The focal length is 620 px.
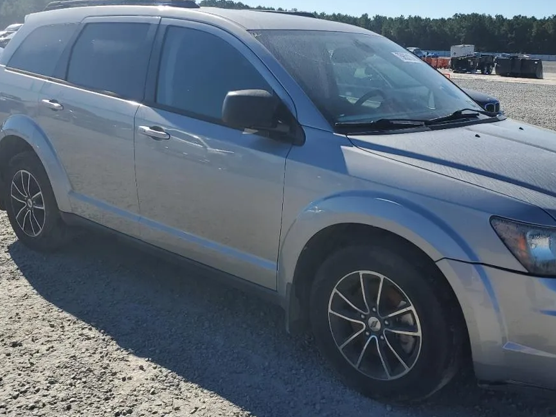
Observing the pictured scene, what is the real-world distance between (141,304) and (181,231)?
0.72 m

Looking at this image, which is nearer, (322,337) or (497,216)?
(497,216)

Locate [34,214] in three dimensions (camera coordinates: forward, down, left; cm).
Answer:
(502, 5, 188)

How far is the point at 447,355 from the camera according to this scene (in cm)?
275

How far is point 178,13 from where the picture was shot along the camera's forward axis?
4029mm

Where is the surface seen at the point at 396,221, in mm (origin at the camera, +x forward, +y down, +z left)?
(2762, 60, -529)

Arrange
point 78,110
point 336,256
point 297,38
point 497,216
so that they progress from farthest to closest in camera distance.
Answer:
point 78,110
point 297,38
point 336,256
point 497,216

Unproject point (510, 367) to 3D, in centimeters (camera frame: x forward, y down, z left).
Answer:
(261, 68, -100)

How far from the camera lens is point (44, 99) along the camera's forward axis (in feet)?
15.4

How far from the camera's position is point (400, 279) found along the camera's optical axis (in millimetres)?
2798

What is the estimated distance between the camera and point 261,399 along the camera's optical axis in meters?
3.14

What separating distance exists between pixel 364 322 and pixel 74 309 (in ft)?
6.78

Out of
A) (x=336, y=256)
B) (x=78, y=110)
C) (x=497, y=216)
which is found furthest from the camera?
(x=78, y=110)

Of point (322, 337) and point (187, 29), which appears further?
point (187, 29)

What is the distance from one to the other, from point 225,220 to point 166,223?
544 millimetres

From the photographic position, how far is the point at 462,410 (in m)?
3.01

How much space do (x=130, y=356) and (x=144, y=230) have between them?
874 mm

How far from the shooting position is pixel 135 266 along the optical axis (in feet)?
16.0

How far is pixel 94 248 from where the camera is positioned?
17.2 feet

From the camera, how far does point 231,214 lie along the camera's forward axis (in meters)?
3.50

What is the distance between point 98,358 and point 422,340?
181 centimetres

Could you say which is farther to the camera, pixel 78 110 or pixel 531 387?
pixel 78 110

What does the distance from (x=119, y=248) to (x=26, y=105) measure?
1300 mm
